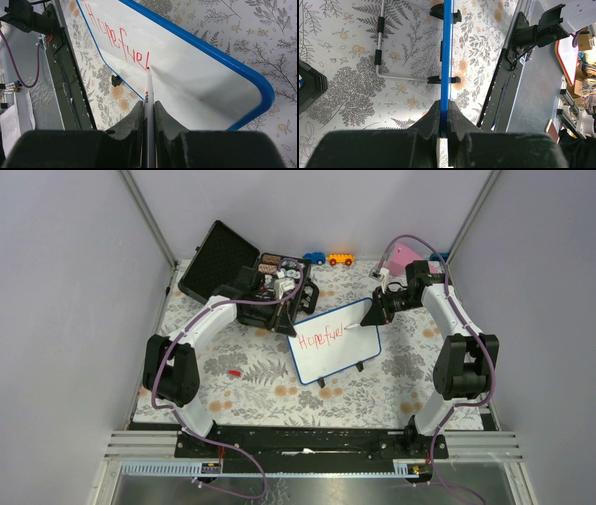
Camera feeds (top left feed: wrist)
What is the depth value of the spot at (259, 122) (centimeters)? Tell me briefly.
The estimated depth of the spot at (259, 122) from the camera is 24.0 centimeters.

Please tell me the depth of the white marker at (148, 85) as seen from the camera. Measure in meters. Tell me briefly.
Seen from the camera, the white marker at (148, 85) lies at a depth of 0.159 meters.

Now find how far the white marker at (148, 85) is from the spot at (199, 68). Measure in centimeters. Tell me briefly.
Between the spot at (199, 68) and the white marker at (148, 85), the distance is 5.6 centimeters.

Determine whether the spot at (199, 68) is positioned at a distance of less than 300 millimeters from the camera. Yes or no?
Yes.

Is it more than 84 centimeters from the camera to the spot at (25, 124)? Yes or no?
No.

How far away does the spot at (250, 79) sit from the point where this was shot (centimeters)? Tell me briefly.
In this image, the depth of the spot at (250, 79) is roughly 9.6 centimeters.

